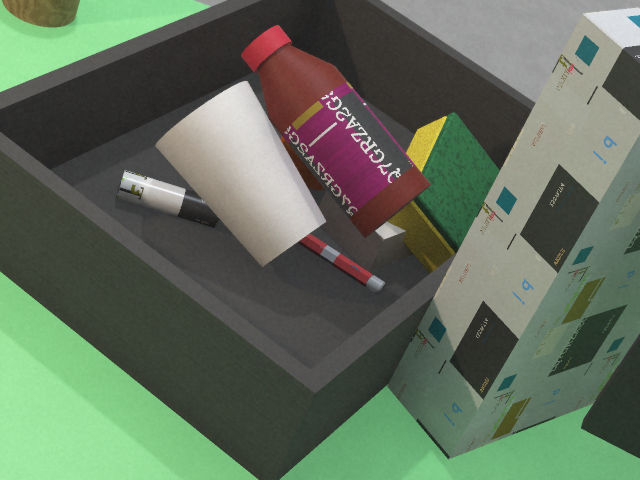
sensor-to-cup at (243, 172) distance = 84.7 centimetres
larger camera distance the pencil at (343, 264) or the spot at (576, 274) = the pencil at (343, 264)
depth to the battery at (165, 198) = 88.7 centimetres
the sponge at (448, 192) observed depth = 92.7 centimetres
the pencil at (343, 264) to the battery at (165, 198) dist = 12.1 centimetres
